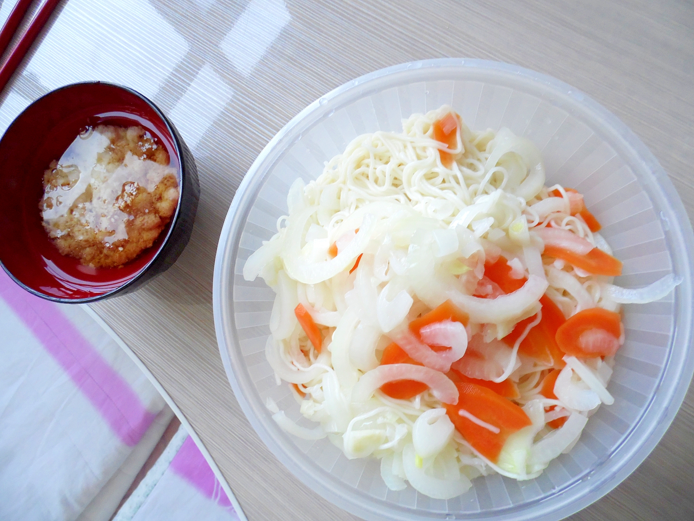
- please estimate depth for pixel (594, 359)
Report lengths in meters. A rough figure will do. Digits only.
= 0.29
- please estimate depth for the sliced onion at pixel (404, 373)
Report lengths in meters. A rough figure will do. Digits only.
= 0.27
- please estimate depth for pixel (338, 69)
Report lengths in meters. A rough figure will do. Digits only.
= 0.33
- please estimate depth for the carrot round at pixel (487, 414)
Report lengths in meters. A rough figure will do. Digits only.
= 0.27
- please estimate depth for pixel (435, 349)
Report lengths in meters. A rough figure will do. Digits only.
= 0.27
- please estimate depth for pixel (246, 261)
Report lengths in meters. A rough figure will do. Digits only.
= 0.30
